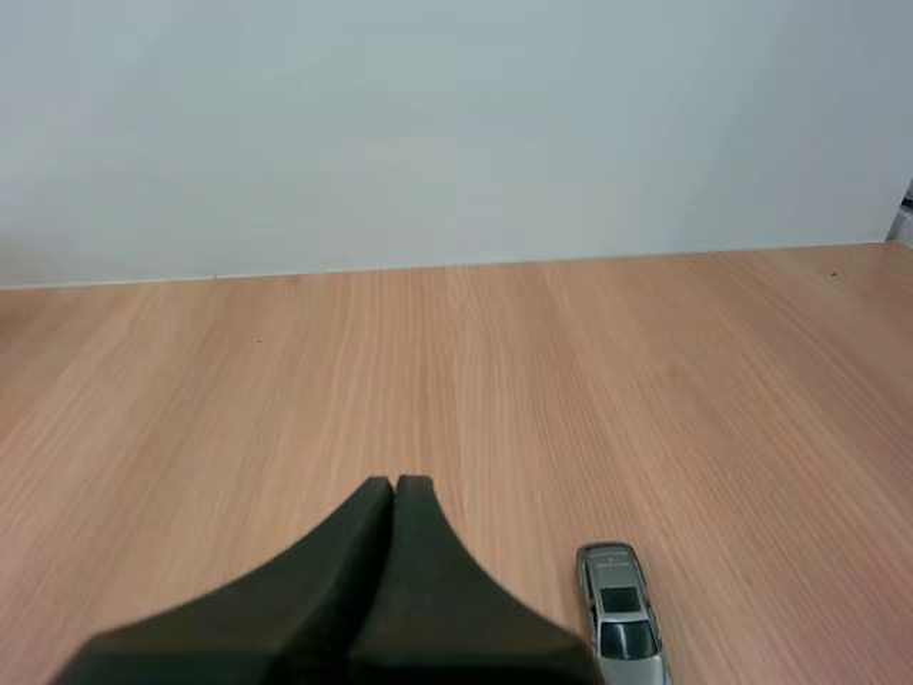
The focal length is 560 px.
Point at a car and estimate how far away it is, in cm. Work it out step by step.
Pixel: (629, 652)
Endpoints: (588, 625), (651, 608)
Apparent size = √((651 - 588)² + (625 - 608)²) = 65 px
Real size ≈ 2.4 cm
Depth = focal length × real size / apparent size = 560 × 2.4 / 65 = 20.7 cm
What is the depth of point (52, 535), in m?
0.264
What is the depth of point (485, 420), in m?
0.324
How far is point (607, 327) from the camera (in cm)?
40.1
